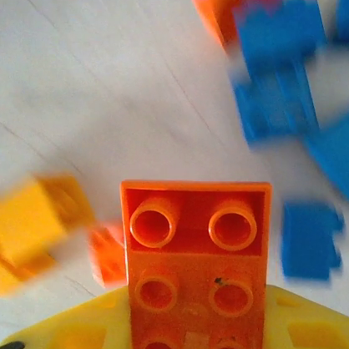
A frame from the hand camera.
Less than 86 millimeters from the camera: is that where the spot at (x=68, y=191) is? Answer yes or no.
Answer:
no
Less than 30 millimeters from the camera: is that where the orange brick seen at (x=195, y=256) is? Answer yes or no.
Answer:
no
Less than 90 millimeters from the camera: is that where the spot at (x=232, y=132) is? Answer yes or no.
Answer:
no
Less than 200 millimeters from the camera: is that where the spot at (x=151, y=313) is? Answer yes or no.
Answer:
yes
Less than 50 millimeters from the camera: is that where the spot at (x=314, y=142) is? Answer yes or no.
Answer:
no
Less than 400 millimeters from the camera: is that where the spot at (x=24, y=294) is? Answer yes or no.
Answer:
yes
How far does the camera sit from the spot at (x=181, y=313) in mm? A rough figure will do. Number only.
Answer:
72
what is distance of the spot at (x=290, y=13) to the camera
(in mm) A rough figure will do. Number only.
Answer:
126
